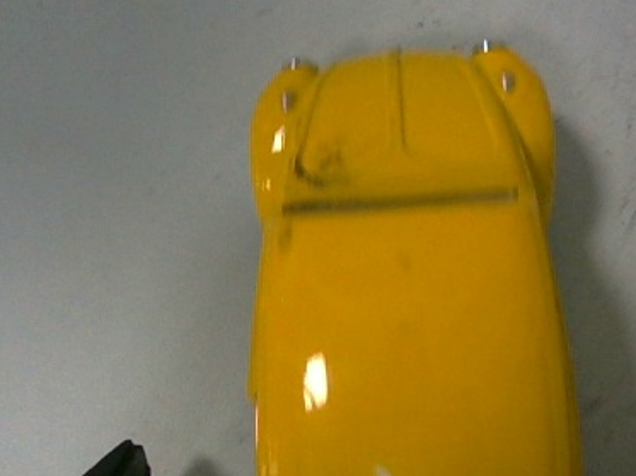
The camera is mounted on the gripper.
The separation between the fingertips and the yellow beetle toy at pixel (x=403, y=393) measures 24 mm.
